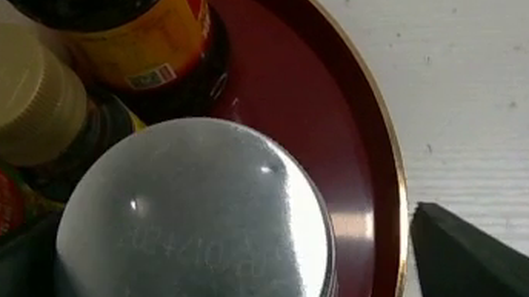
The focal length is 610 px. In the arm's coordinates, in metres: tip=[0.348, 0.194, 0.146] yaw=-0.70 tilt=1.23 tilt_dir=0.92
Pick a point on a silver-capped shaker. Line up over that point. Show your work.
Silver-capped shaker: pixel (194, 256)
Where the gripper would land: (242, 220)
Gap right in the picture ≈ -0.003 m
Gap up in the picture ≈ -0.015 m
Picture right, in the arm's axes = (cos(yaw), sin(yaw)) = (cos(-0.70), sin(-0.70)) = (0.765, -0.644)
Picture up, in the arm's axes = (-sin(yaw), cos(yaw)) = (0.644, 0.765)
Move = gap right · picture right + gap up · picture up = -0.003 · (0.765, -0.644) + (-0.015) · (0.644, 0.765) = (-0.012, -0.010) m
Goal = tip + move = (0.348, 0.194) + (-0.012, -0.010) = (0.336, 0.184) m
Distance to move = √((-0.012)² + (-0.010)²) = 0.016 m
Already lined up (within 0.02 m)? 0.016 < 0.02, so yes
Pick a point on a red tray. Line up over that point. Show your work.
Red tray: pixel (366, 153)
Where the gripper would land: (242, 220)
Gap right in the picture ≈ 0.037 m
Gap up in the picture ≈ 0.056 m
Picture right, in the arm's axes = (cos(yaw), sin(yaw)) = (cos(-0.70), sin(-0.70)) = (0.765, -0.644)
Picture up, in the arm's axes = (-sin(yaw), cos(yaw)) = (0.644, 0.765)
Move = gap right · picture right + gap up · picture up = 0.037 · (0.765, -0.644) + 0.056 · (0.644, 0.765) = (0.064, 0.019) m
Goal = tip + move = (0.348, 0.194) + (0.064, 0.019) = (0.412, 0.213) m
Distance to move = √(0.064² + 0.019²) = 0.067 m
Already lined up (within 0.02 m)? 0.067 ≥ 0.02, so no
